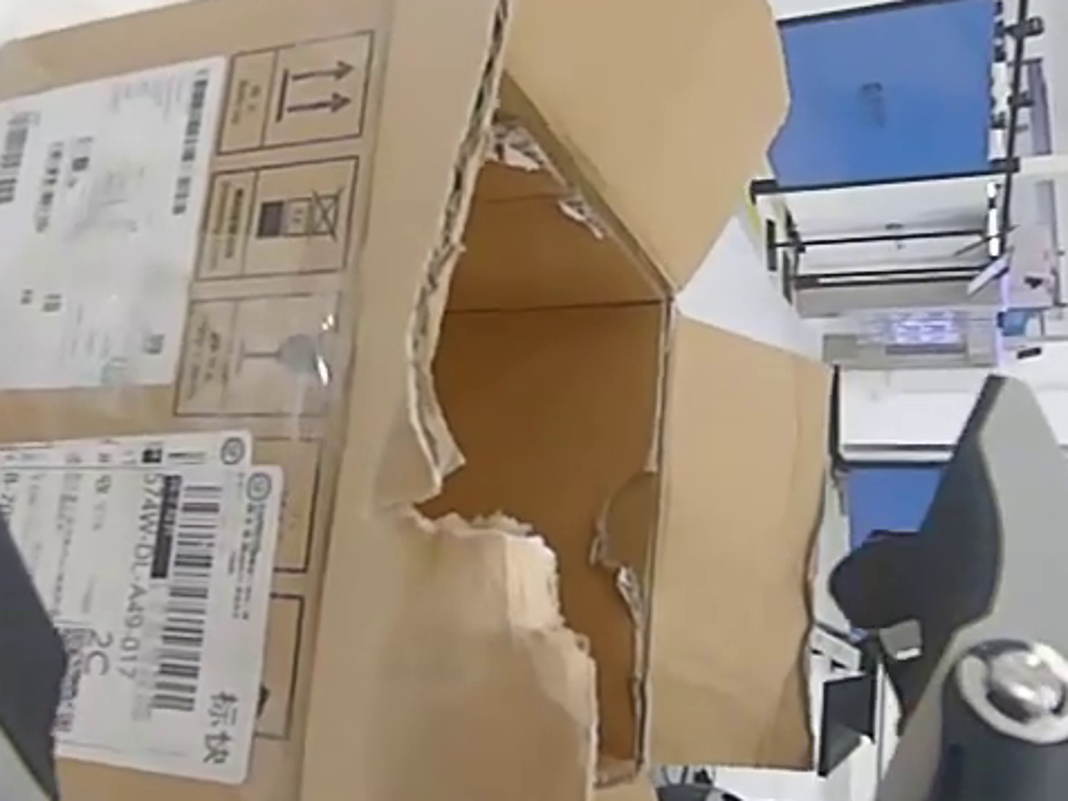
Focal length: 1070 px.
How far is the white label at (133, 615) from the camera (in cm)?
26.9
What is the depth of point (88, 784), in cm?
26.8
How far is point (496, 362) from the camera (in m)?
0.588
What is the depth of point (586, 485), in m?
0.547
